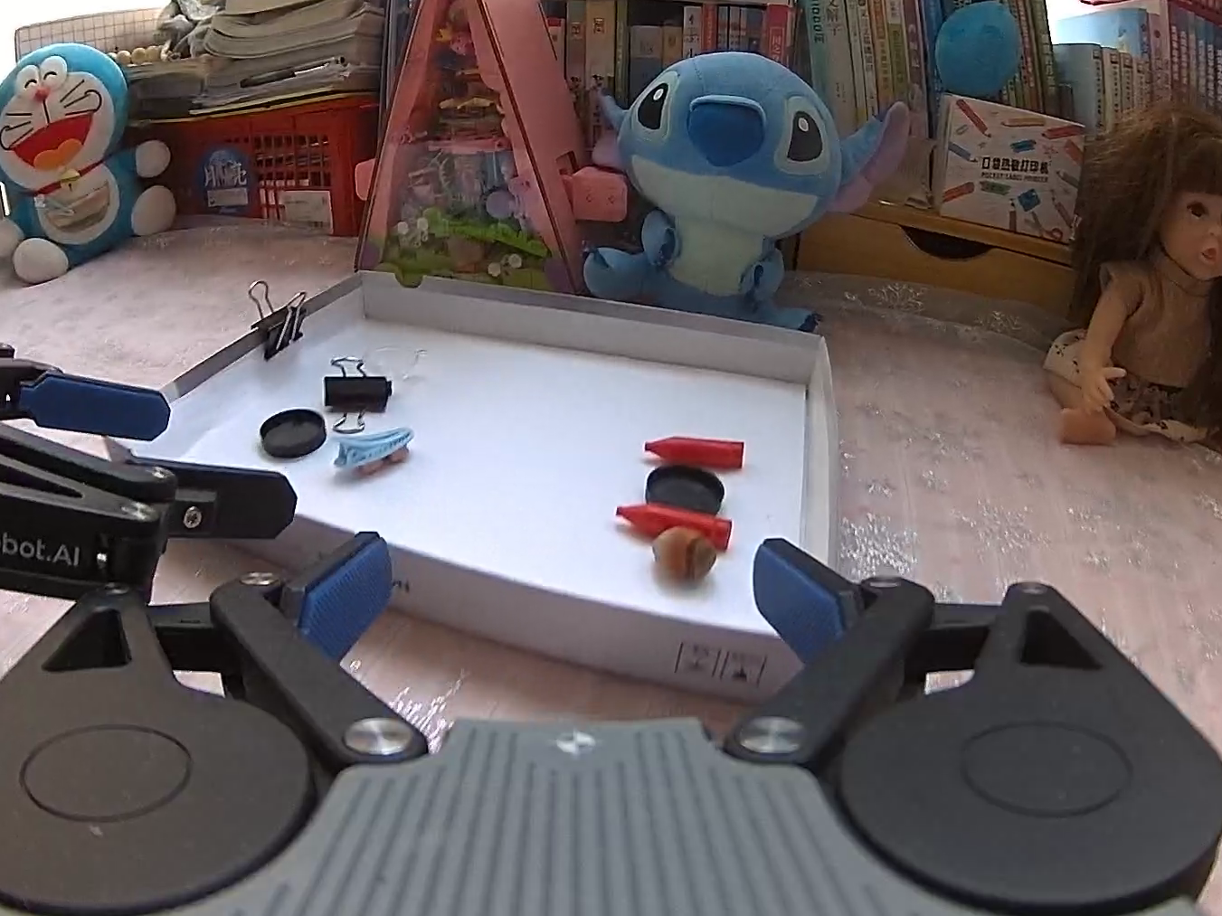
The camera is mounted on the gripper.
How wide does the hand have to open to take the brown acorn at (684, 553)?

2.3 cm

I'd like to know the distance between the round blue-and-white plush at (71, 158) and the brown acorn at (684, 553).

68.7 cm

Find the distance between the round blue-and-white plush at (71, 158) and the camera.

51.9 cm

